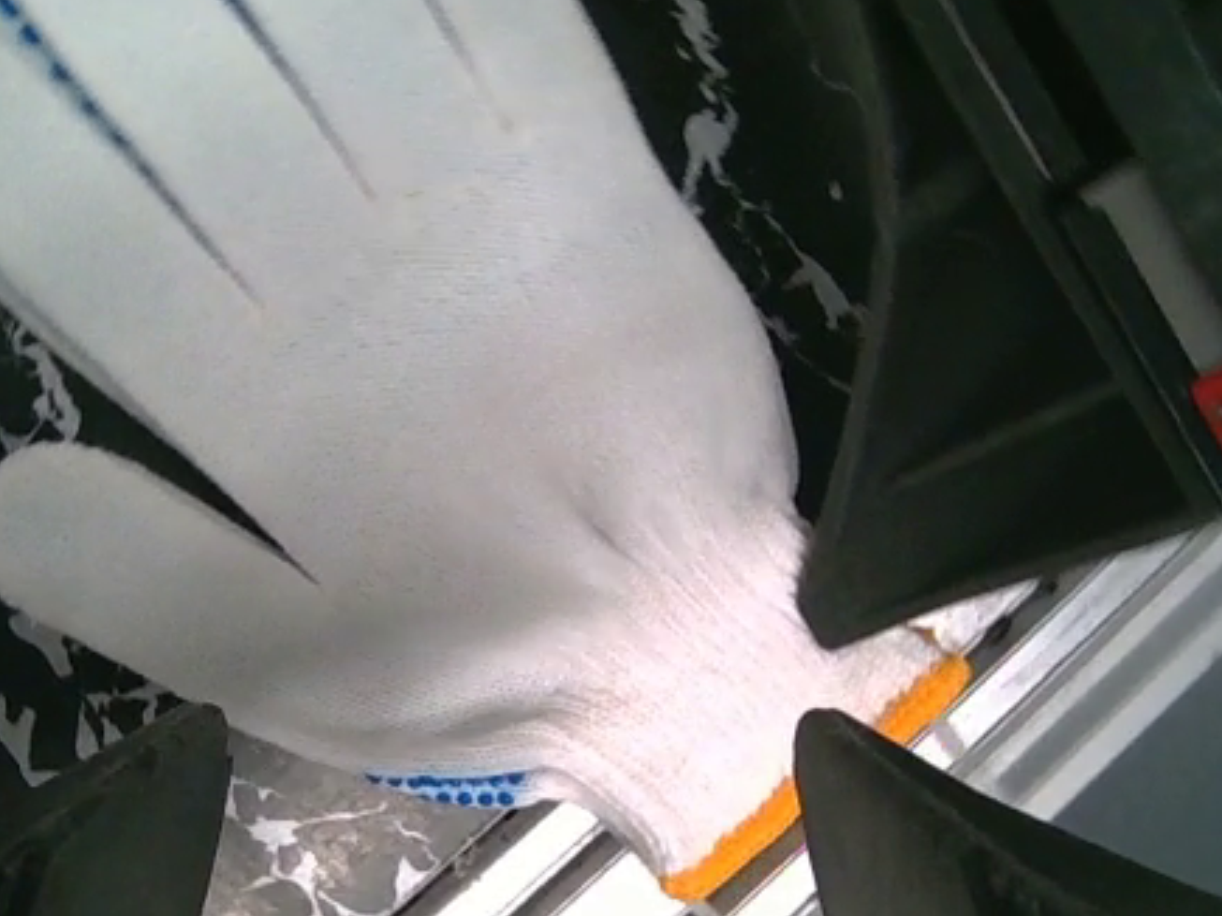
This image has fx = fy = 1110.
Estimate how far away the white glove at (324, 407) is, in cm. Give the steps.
Actual size ≈ 14.4 cm
Endpoints: (2, 593), (681, 203)
Size in pixels = √((681 − 2)² + (593 − 203)²) = 783 px
Distance = focal length × actual size ÷ size in pixels = 1110 × 14.4 ÷ 783 = 20.4 cm
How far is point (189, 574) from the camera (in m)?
0.20
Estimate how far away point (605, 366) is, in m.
0.21
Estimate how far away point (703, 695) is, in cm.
21.7
